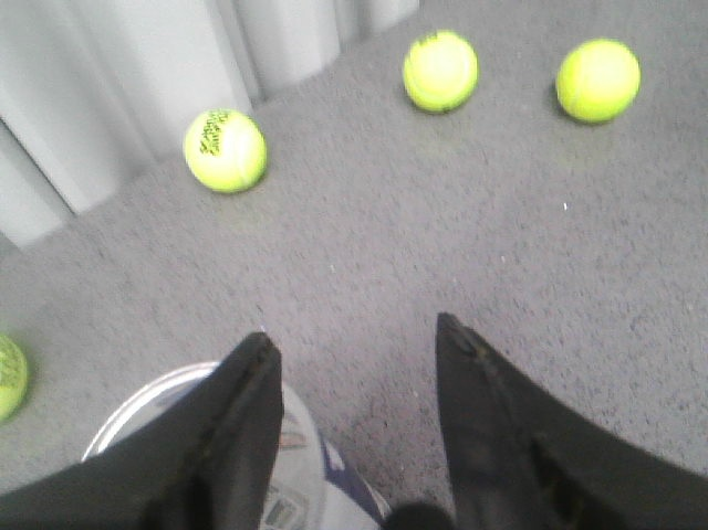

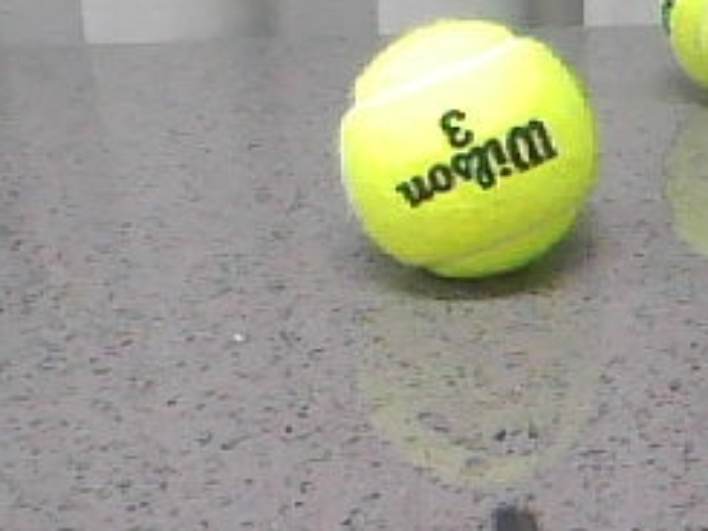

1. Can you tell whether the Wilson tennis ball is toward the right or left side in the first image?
left
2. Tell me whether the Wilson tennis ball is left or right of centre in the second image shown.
right
